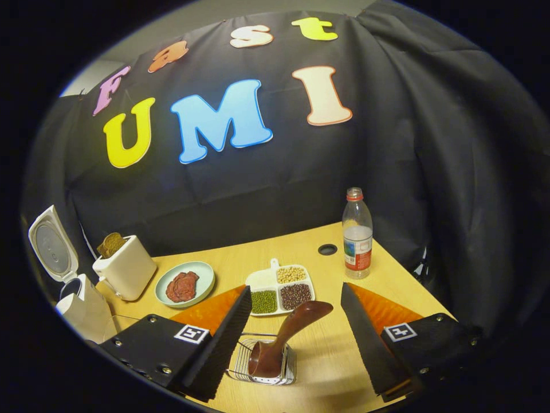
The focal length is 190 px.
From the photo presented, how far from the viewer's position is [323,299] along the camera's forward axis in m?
0.31

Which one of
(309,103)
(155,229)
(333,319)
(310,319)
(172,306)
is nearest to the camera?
(310,319)

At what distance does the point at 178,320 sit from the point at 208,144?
633mm

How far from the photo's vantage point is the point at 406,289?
25.3cm

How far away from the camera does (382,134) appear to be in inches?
20.44

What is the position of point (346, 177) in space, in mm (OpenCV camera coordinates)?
(258, -120, 622)

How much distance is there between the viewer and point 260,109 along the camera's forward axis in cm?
56.0

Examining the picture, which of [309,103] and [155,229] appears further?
[155,229]

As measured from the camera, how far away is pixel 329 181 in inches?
24.72

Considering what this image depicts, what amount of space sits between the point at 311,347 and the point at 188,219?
2.081ft

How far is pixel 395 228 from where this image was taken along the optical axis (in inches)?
22.45

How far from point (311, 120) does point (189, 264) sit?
674 millimetres

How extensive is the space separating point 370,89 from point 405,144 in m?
0.28

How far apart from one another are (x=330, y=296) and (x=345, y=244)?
0.12m

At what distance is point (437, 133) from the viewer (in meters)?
0.35

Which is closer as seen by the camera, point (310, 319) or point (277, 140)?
point (310, 319)

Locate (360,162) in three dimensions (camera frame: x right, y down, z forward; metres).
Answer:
(0.306, -0.184, 0.602)

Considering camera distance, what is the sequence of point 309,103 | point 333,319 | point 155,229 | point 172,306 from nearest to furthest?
point 333,319
point 172,306
point 309,103
point 155,229

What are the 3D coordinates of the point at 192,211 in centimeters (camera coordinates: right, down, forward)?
(-31.9, 2.0, 65.8)

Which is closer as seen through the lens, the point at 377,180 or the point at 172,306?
the point at 172,306

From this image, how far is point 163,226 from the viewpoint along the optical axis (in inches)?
26.31

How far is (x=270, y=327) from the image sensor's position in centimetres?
27.2

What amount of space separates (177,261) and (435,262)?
0.96 metres
